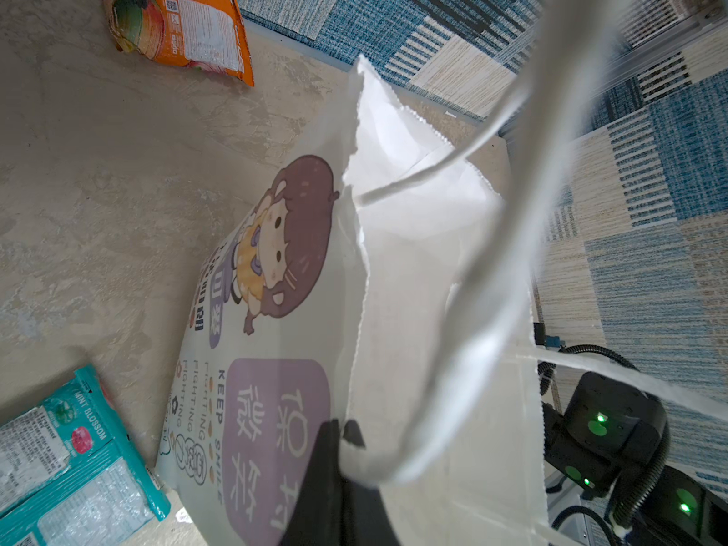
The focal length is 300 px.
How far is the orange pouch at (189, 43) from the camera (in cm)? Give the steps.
Real size ~ 14.2 cm
Edge pixels: (117, 43), (246, 43)
Size in the image = 246 - 117 = 129 px
Distance from the camera = focal length * real size / size in the image = 300 * 14.2 / 129 = 33.0 cm
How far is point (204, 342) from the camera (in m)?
0.207
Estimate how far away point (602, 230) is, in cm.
64.0
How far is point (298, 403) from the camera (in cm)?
11.0
